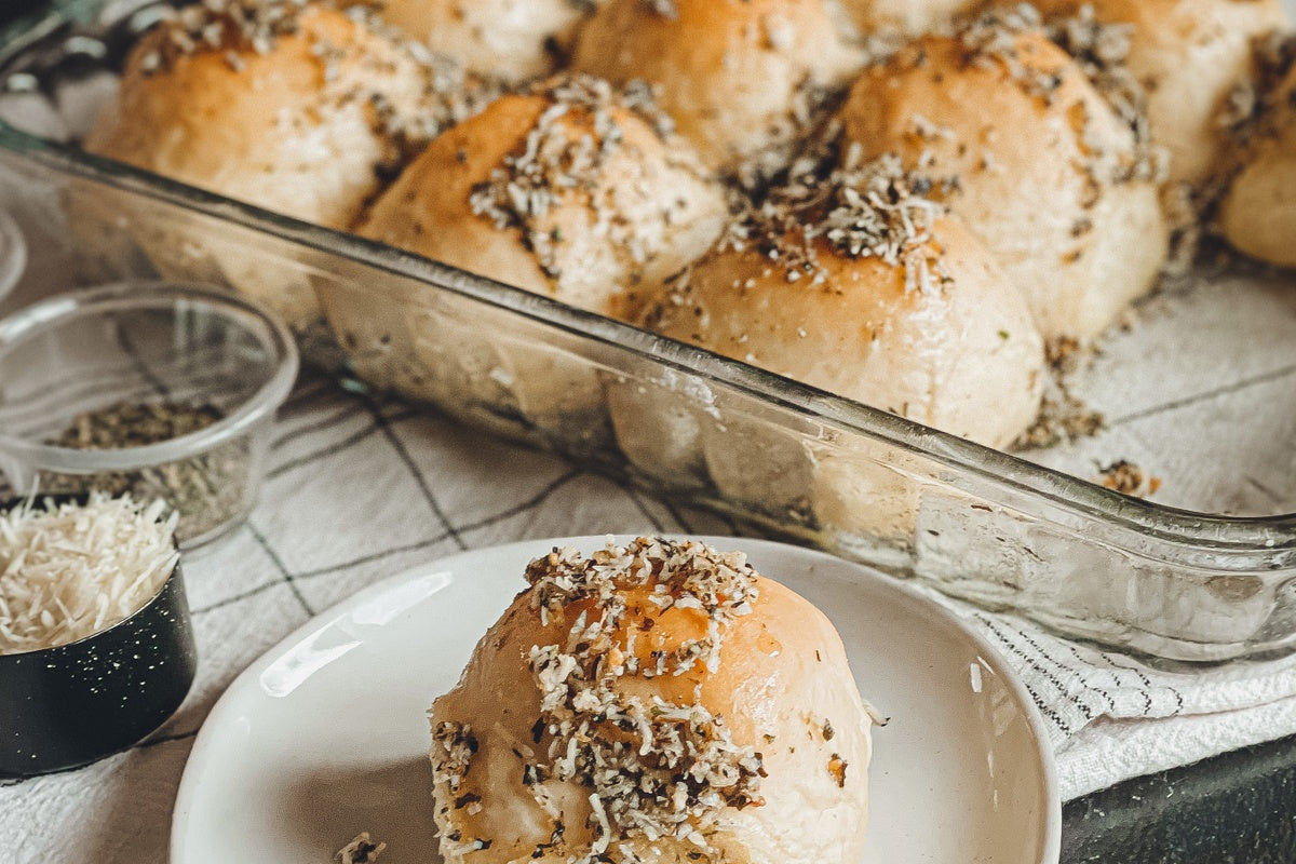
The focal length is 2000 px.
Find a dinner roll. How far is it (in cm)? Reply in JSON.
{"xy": [539, 234], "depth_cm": 33.8}
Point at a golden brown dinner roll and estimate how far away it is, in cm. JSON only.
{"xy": [848, 339], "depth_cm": 31.5}
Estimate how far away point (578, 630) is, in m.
0.268
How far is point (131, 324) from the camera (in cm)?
38.6
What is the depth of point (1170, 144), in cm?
38.7
